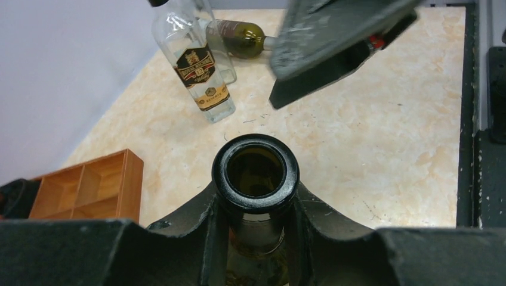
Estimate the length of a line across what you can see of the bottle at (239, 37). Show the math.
Actual size ≈ 7.3 cm
Edge pixels: (237, 57), (242, 22)
Apparent size = √((242 - 237)² + (57 - 22)²) = 35 px
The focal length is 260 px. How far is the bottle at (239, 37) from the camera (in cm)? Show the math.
Distance from the camera = focal length × actual size / apparent size = 260 × 7.3 / 35 = 54.2 cm
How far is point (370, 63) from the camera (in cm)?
49.7
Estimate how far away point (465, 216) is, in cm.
31.8
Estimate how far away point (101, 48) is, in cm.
59.9
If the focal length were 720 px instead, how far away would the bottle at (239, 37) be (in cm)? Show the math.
Distance from the camera = focal length × actual size / apparent size = 720 × 7.3 / 35 = 150.2 cm
